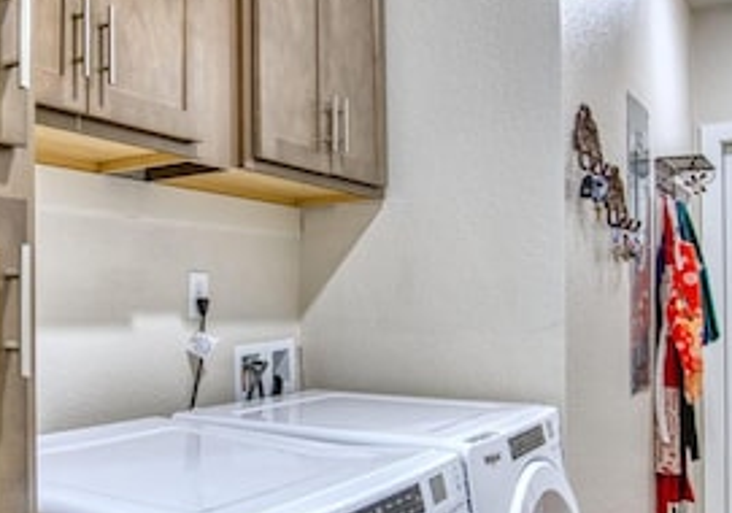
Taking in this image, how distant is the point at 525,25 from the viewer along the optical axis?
215 cm

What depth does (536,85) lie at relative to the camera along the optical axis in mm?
2131

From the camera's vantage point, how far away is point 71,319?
5.18 feet

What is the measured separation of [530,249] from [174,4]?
106 centimetres

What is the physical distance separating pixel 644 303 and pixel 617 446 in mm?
635

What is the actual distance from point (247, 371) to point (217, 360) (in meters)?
0.11

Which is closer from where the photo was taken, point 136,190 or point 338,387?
point 136,190

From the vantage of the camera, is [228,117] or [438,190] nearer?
[228,117]

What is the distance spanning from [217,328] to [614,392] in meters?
1.25

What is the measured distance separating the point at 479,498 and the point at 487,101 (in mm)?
1134

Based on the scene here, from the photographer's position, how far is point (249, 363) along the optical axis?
2096 mm

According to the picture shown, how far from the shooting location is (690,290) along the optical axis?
3209mm

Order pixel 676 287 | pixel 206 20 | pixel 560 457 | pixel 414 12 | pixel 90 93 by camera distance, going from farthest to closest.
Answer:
pixel 676 287, pixel 414 12, pixel 560 457, pixel 206 20, pixel 90 93

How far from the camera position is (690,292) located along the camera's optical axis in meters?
3.21

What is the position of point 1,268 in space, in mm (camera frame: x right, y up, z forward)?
(-360, -11, 749)

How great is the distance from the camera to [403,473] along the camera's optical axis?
114cm

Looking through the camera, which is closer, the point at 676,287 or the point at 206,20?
the point at 206,20

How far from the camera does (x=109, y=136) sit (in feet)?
4.39

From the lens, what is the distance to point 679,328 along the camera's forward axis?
319cm

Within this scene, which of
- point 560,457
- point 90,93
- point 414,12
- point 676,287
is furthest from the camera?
point 676,287

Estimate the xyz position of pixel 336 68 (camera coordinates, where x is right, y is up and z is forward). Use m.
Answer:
(-0.09, 0.45, 2.03)

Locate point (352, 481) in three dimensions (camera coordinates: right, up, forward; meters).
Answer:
(-0.02, -0.30, 1.06)

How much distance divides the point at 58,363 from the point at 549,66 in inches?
53.6
